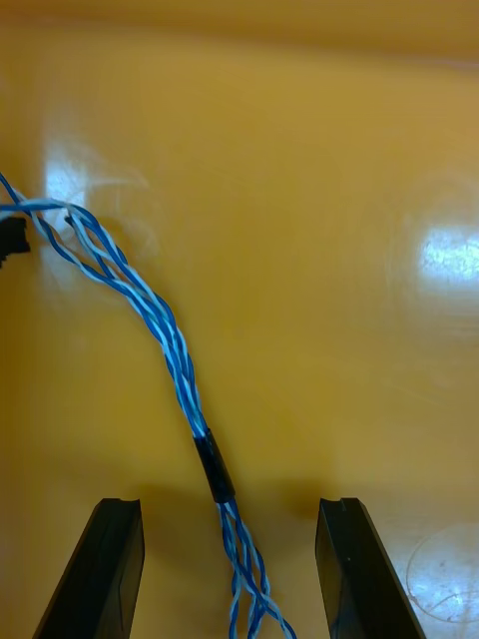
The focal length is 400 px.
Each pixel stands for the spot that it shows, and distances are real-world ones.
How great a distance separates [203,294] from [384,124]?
61 mm

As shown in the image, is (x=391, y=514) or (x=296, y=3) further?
(x=391, y=514)

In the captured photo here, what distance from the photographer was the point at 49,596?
0.116m

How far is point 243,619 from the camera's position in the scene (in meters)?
0.114

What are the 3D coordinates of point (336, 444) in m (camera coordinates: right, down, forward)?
(0.029, 0.034, 0.106)

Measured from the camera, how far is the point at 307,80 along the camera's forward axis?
94mm

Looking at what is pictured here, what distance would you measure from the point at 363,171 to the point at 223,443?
0.079m

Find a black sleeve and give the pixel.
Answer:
(213,467)

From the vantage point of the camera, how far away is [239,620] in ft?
0.375

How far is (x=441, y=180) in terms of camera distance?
0.317 feet

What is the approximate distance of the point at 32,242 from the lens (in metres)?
0.100

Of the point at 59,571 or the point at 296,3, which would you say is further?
the point at 59,571

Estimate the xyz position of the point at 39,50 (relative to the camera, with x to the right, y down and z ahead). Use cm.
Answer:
(-4.6, -6.5, 9.4)

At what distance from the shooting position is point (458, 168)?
9.6cm

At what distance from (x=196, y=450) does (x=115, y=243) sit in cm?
5.9

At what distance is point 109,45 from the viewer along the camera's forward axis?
0.308 ft

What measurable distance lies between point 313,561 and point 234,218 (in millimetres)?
98

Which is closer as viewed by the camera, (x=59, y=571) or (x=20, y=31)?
(x=20, y=31)
